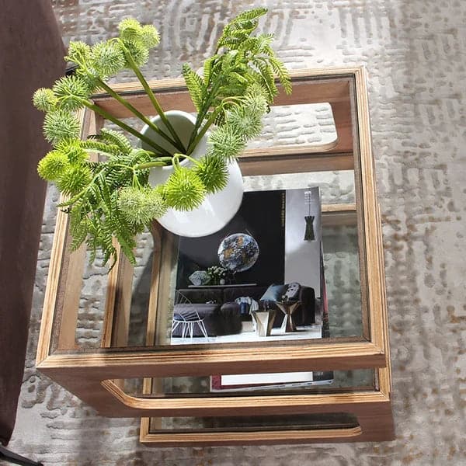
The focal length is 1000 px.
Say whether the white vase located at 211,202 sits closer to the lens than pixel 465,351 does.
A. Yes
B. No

A.

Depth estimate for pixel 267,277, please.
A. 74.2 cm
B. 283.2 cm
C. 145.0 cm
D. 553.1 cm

C.

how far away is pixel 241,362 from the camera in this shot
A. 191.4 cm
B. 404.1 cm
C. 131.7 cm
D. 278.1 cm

C.

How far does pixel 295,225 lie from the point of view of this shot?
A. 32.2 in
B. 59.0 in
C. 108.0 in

B.

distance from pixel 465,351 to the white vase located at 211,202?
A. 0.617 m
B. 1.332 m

A.

